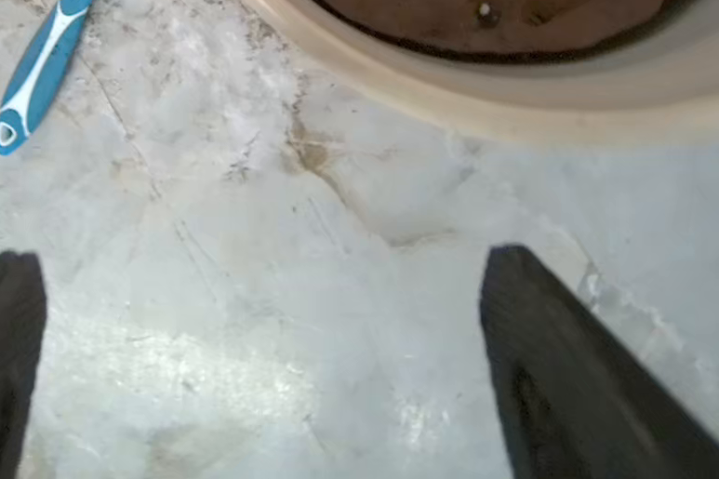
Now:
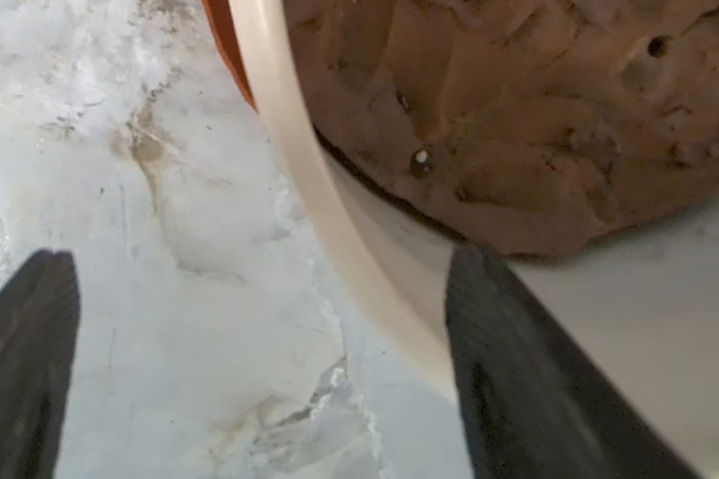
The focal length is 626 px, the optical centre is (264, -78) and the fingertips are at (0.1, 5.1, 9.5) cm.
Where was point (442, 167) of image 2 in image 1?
[505, 8]
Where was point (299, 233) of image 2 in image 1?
[482, 164]
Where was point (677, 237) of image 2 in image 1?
out of view
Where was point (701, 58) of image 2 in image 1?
out of view
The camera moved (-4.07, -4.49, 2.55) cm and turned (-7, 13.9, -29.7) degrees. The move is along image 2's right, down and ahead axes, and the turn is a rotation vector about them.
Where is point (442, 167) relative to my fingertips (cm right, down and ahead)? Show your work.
Match in image 1: (505, 8)
Lens distortion: small
Without the rotation = (505, 8) rotated by (7, -13.9, 29.7) degrees = (297, -5)
Shift in y = -5 - 167 = -172 px
Pixels from centre = -5 - (-78) = 73 px
Depth = (focal length * move down - pixels from centre * move ahead) / shift = (626 * (-4.49) - 73 * 2.55) / (-172) = (-2810.74 - 186.15) / (-172) = -2996.89 / (-172) = 17.4 cm
Right of the camera: about 4.9 cm
Down from the camera: about 6.4 cm
Offset = (right, down, depth) - fingertips = (4.9, 6.4, 17.4) - (0.1, 5.1, 9.5) = (4.8, 1.3, 7.9) cm
Between the fingers? no
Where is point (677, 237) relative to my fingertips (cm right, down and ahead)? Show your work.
Match in image 1: out of view, so can't triangulate
Depth by eye: about 18.1 cm
Right of the camera: about 12.0 cm
Down from the camera: about 8.5 cm
Offset = (right, down, depth) - fingertips = (12.0, 8.5, 18.1) - (0.1, 5.1, 9.5) = (11.9, 3.4, 8.6) cm
Between the fingers? no
